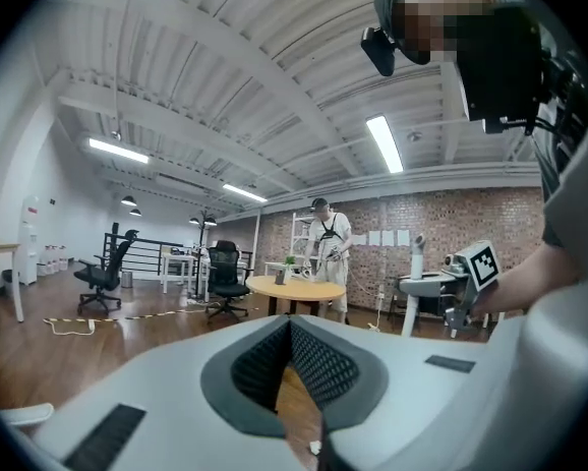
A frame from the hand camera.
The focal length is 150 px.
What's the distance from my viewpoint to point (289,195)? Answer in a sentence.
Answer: Point (289,195) sits 4.99 meters from the camera.
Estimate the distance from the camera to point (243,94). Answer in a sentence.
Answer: The distance from the camera to point (243,94) is 1.90 meters.
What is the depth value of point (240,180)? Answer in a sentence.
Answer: Point (240,180) appears at a camera distance of 5.15 meters.
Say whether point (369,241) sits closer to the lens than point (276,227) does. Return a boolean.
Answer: True
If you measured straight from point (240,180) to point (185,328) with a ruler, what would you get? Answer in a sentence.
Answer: The 3D distance between point (240,180) and point (185,328) comes to 4.76 meters.
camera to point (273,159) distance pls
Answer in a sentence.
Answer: Measured from the camera, point (273,159) is 3.85 meters away.
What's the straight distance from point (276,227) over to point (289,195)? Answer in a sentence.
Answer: Point (276,227) and point (289,195) are 1.57 meters apart.
